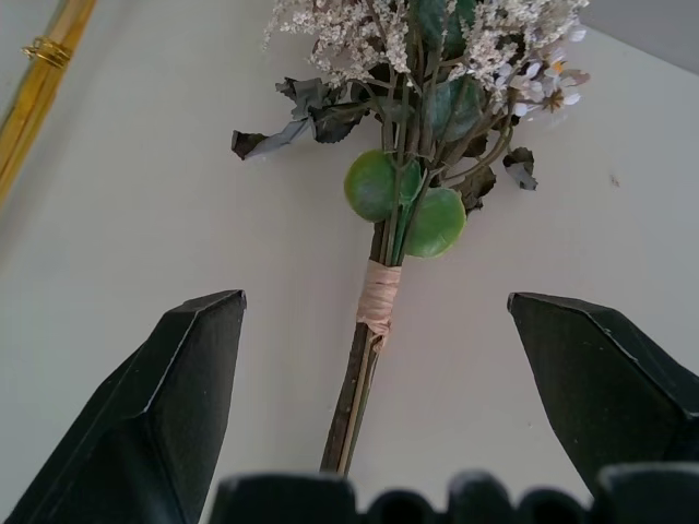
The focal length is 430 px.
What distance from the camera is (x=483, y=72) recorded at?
174 millimetres

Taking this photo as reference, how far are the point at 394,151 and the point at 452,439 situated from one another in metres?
0.13

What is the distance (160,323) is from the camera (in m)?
0.07

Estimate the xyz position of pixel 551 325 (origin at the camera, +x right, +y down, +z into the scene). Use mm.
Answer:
(42, 13, 87)

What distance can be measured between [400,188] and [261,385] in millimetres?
107

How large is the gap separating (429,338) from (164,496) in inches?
6.30

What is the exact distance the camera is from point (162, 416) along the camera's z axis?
0.200 feet

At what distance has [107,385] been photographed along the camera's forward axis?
63mm

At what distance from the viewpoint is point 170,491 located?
6.4 cm

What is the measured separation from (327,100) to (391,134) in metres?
0.04

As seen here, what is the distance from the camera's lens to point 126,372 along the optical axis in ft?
0.21

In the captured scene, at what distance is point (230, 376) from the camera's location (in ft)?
0.32

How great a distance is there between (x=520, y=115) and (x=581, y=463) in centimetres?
16.8

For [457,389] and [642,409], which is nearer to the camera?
[642,409]

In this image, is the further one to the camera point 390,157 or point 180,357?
point 390,157

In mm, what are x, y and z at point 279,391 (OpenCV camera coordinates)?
(-29, 59, 195)

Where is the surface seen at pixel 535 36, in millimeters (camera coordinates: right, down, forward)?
(82, -97, 183)

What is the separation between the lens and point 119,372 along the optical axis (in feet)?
0.21

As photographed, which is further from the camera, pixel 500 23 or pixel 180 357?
pixel 500 23

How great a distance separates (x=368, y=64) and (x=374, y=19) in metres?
0.02

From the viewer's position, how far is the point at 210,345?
7.9 cm
